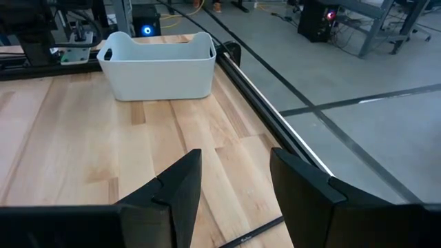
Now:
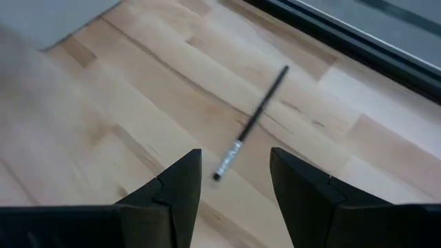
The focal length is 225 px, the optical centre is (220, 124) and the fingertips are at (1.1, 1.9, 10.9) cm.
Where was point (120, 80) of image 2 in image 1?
[147, 147]
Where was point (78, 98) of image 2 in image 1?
[109, 143]
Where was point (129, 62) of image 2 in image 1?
[163, 138]
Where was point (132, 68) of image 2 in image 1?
[162, 144]
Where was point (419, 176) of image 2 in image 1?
out of view
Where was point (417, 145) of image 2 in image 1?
out of view
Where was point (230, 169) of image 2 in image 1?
out of view
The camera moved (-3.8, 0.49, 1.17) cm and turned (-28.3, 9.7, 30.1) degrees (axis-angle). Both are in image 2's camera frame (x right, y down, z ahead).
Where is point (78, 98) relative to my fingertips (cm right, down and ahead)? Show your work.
Match in image 1: (109, 143)
Lens distortion: small
Without the rotation = (109, 143) rotated by (28.3, -9.7, -30.1) degrees = (54, 102)
Disparity in x = 54 - 78 = -24 px
Pixels from centre = 54 - 220 = -166 px
Depth = (focal length * move right - pixels from centre * move ahead) / disparity = (225 * (-3.8) - (-166) * 1.17) / (-24) = (-855 - (-194.22)) / (-24) = -660.78 / (-24) = 27.5 cm
Right of the camera ~ -17.5 cm
Down from the camera ~ -3.1 cm
Offset = (right, down, depth) - fingertips = (-17.5, -3.1, 27.5) - (1.1, 1.9, 10.9) = (-18.6, -5.0, 16.6) cm
Between the fingers? no
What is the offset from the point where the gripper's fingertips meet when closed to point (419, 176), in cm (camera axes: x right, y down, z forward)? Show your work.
Match in image 1: out of view, so can't triangulate
Depth by eye ~ 21.0 cm
Right of the camera ~ 18.9 cm
Down from the camera ~ 4.9 cm
Offset = (right, down, depth) - fingertips = (18.9, 4.9, 21.0) - (1.1, 1.9, 10.9) = (17.8, 3.0, 10.1) cm
Between the fingers? no
